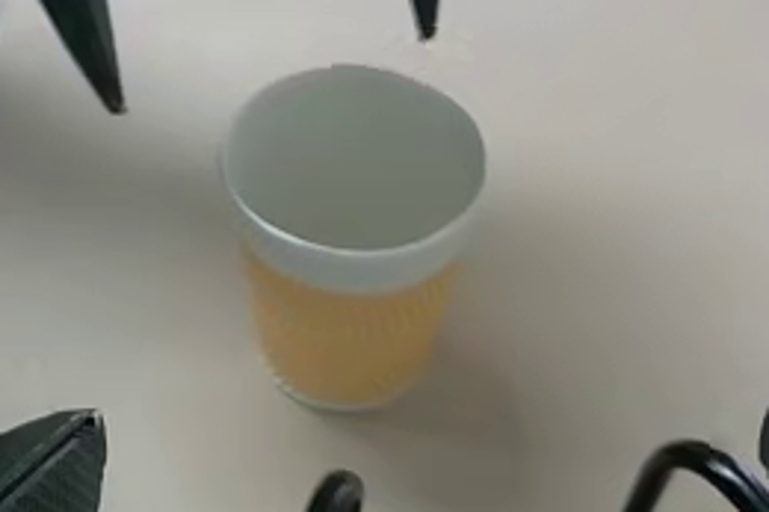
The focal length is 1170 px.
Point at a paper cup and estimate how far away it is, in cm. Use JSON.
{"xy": [353, 164], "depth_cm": 34.0}
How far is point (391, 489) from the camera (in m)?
0.35
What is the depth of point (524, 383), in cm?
37.3
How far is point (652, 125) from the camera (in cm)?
44.8
